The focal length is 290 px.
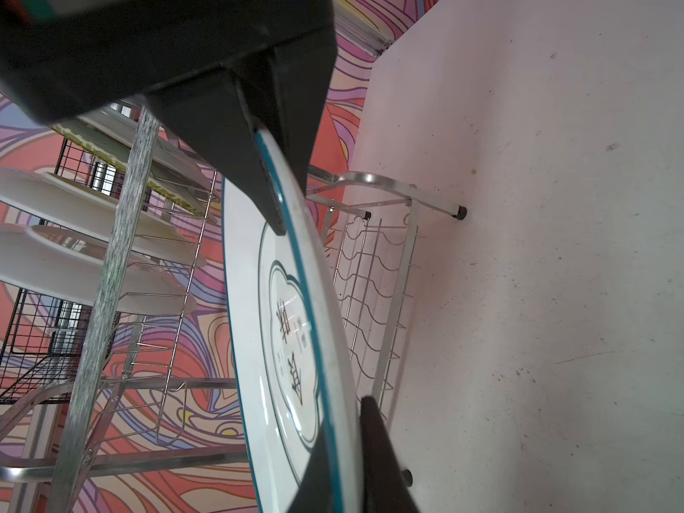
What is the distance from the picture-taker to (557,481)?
0.720ft

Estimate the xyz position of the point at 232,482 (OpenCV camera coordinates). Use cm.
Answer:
(-25.9, 50.1, 69.7)

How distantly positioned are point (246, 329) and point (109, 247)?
107 millimetres

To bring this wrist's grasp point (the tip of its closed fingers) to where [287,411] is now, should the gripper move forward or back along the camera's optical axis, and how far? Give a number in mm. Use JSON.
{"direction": "forward", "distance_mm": 88}

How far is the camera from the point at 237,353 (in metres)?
0.219

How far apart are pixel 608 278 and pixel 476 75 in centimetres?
29.5

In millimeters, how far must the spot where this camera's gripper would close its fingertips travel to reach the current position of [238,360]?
148

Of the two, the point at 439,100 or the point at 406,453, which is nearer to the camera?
the point at 406,453

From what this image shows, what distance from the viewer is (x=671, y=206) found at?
0.628 ft

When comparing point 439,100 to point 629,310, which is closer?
point 629,310

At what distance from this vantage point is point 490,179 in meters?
0.327

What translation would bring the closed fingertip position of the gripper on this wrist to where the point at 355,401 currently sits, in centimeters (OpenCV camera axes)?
(0.1, -1.9, -3.0)

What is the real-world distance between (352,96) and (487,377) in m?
0.663

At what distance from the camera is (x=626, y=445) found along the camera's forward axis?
0.623ft

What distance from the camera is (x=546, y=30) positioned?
300mm

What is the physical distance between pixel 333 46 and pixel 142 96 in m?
0.048

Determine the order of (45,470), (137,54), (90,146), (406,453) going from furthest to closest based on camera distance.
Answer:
(406,453), (45,470), (90,146), (137,54)

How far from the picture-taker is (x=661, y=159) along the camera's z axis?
0.656 ft

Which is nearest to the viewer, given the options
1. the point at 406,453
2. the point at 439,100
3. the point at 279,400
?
the point at 279,400

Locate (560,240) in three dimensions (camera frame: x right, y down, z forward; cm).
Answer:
(19.5, -1.3, 24.9)

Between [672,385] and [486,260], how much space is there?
0.161 meters

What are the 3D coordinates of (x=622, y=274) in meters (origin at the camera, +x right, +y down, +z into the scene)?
(0.210, 0.012, 0.208)

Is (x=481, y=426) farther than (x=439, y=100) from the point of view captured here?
No

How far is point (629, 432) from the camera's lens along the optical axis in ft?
0.622

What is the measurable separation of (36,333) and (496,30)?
86.7 centimetres

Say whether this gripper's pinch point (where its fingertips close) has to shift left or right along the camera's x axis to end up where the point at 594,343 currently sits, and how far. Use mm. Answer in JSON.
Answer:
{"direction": "right", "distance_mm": 191}

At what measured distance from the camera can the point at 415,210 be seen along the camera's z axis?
1.028 ft
